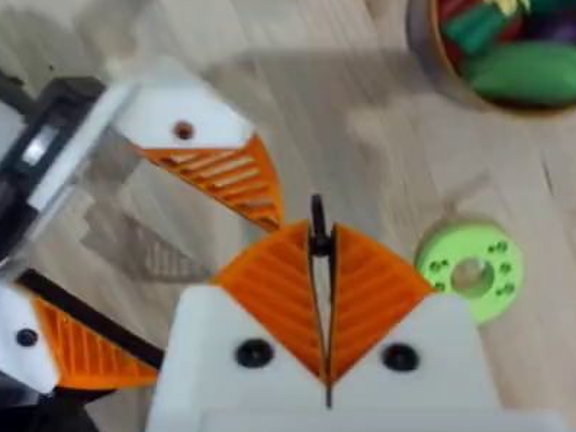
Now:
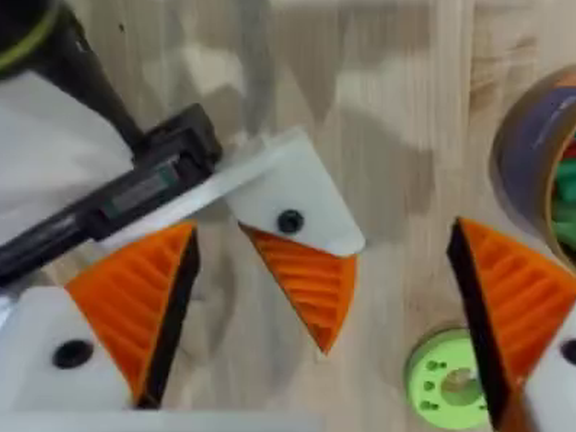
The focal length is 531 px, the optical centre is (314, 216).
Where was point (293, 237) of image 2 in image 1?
[191, 144]
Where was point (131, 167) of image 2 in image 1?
[22, 126]
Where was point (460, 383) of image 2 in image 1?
[472, 276]
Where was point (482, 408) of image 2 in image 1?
[500, 292]
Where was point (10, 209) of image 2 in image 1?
out of view
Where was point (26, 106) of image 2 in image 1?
out of view
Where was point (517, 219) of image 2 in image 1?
[460, 100]
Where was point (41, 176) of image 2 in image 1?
out of view
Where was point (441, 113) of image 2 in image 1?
[348, 31]
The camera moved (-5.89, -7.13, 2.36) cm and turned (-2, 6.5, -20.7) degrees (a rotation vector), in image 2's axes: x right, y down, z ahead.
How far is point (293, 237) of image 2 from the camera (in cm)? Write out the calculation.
In image 1: (191, 144)
Lens distortion: small
Corrected for the turn = (191, 144) rotated by (2, -6.5, 20.7) degrees = (164, 72)
Parallax in y = 72 - 237 = -165 px
Pixels from centre = 72 - 216 = -144 px
Depth = (focal length * move down - pixels from centre * move ahead) / parallax = (531 * (-7.13) - (-144) * 2.36) / (-165) = (-3786.03 - (-339.84)) / (-165) = -3446.19 / (-165) = 20.9 cm
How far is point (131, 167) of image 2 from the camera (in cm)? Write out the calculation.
In image 1: (22, 126)
Lens distortion: small
Corrected for the turn = (22, 126) rotated by (2, -6.5, 20.7) degrees = (-4, -17)
Parallax in y = -17 - 167 = -184 px
Pixels from centre = -17 - 216 = -233 px
Depth = (focal length * move down - pixels from centre * move ahead) / parallax = (531 * (-7.13) - (-233) * 2.36) / (-184) = (-3786.03 - (-549.88)) / (-184) = -3236.15 / (-184) = 17.6 cm
